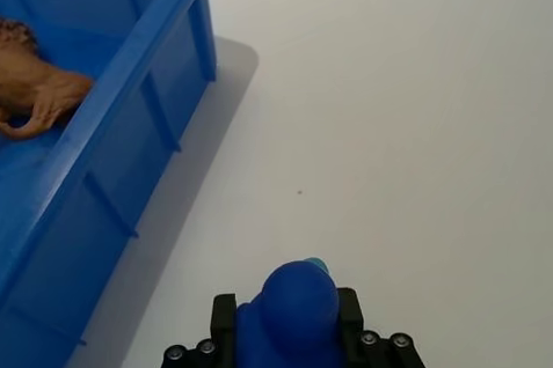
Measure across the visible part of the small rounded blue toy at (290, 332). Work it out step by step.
Actual span: about 3.5 cm
Edges: (235, 337), (338, 328)
Span in pixels = sqrt((338 - 235)^2 + (337 - 328)^2) = 103 px
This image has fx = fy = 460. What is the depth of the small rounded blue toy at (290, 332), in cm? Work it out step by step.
Depth = focal length * actual span / span in pixels = 460 * 3.5 / 103 = 15.6 cm
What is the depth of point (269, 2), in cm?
27.7
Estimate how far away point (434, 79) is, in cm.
24.2
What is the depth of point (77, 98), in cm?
21.0
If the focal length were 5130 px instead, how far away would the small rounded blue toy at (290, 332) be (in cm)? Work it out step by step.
Depth = focal length * actual span / span in pixels = 5130 * 3.5 / 103 = 174.3 cm
